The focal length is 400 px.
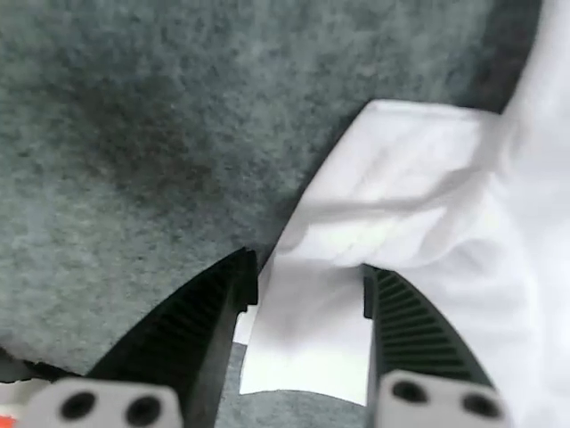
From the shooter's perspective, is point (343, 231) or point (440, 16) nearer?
point (440, 16)

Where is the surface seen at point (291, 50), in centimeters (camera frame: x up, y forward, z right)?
(4.0, 10.3, 0.3)

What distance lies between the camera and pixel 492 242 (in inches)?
4.67

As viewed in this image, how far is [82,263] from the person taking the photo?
16.4cm

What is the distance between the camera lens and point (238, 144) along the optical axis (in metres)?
0.12

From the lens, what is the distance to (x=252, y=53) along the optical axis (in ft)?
0.34

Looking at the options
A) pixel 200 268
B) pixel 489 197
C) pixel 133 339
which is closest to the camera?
pixel 133 339

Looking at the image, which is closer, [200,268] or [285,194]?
[285,194]

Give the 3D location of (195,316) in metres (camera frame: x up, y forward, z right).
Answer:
(-0.027, 0.101, -0.021)

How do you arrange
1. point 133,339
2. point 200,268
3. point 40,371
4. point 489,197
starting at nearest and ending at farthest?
point 133,339
point 489,197
point 200,268
point 40,371

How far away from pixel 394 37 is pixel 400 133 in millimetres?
25

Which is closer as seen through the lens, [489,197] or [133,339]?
[133,339]

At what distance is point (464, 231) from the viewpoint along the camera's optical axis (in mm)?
118

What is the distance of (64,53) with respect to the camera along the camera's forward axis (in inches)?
4.43

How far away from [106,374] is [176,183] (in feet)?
0.21

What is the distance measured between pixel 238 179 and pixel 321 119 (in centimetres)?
3.4

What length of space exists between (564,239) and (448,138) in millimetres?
45

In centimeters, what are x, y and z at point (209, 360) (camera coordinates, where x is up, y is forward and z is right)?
(-3.4, 9.2, -1.6)

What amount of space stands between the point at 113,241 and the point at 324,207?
0.271ft

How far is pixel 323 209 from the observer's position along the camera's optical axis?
12.6 centimetres

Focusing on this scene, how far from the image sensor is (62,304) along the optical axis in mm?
182

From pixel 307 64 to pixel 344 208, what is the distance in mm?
44

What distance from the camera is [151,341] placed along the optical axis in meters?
0.09
